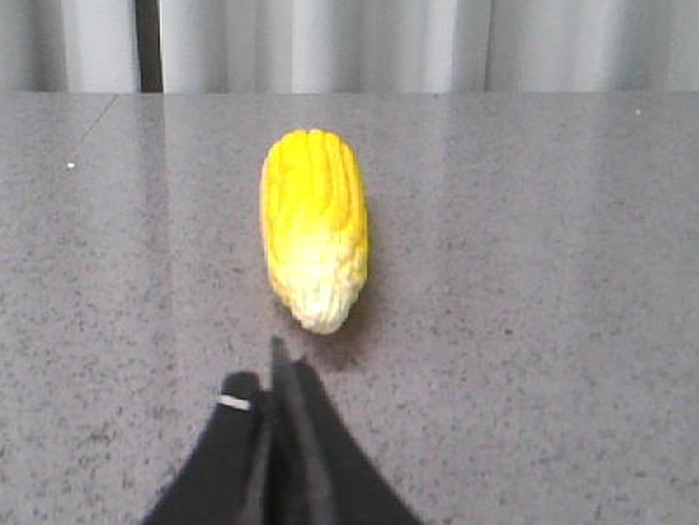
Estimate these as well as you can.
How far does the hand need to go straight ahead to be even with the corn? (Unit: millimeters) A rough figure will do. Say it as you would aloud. Two hundred fifty-three millimetres
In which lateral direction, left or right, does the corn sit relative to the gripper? Right
